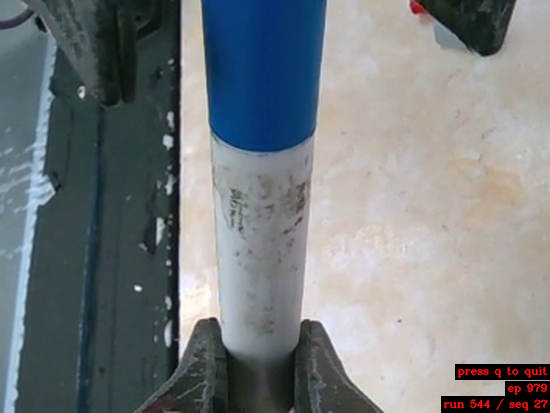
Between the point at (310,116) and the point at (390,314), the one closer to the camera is the point at (310,116).
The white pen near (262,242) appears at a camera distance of 0.102 m.
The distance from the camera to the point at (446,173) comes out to 0.304 m.
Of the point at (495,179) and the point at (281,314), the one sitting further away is the point at (495,179).
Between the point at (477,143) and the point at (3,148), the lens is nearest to the point at (477,143).
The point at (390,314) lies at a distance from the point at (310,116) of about 0.216 m.
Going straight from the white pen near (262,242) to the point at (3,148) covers 0.463 m.
